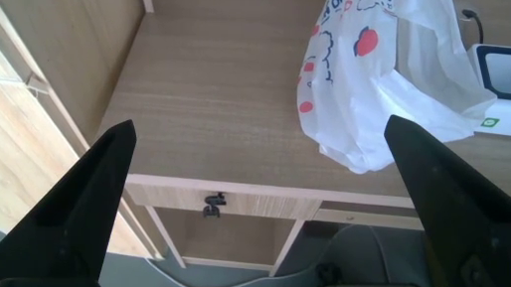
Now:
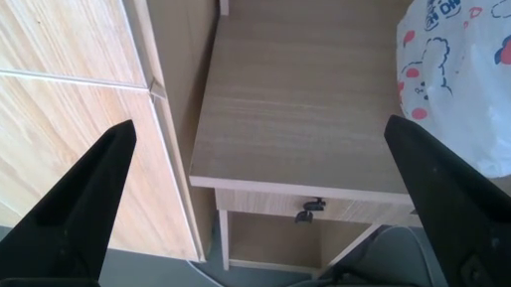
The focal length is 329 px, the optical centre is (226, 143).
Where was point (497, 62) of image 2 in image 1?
[355, 53]
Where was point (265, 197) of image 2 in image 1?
[172, 191]
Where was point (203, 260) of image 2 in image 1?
[160, 258]
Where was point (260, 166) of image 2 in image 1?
[155, 159]
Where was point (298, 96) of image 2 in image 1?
[207, 91]
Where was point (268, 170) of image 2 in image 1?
[163, 163]
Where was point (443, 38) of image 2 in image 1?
[329, 31]
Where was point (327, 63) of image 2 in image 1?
[243, 58]
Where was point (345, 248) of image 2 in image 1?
[284, 244]
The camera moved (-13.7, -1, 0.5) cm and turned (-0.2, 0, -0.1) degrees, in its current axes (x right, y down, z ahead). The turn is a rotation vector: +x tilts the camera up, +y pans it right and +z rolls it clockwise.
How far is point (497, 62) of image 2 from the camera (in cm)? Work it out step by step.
Match in image 1: (355, 53)
Lens distortion: small
Without the rotation = (355, 53) rotated by (0.2, 0, 0.1) degrees = (355, 52)
Parallax in x = 355 - 497 = -142 px
Pixels from centre = 355 - 226 = 129 px
Depth = (focal length · move right - pixels from centre · move ahead) / parallax = (329 · (-13.7) - 129 · 0.5) / (-142) = (-4507.3 - 64.5) / (-142) = -4571.8 / (-142) = 32.2 cm
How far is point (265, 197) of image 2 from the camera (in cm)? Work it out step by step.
Match in image 1: (172, 191)
Lens distortion: small
Without the rotation = (172, 191) rotated by (0.2, 0, 0.1) degrees = (172, 190)
Parallax in x = 172 - 265 = -93 px
Pixels from centre = 172 - 226 = -54 px
Depth = (focal length · move right - pixels from centre · move ahead) / parallax = (329 · (-13.7) - (-54) · 0.5) / (-93) = (-4507.3 - (-27)) / (-93) = -4480.3 / (-93) = 48.2 cm
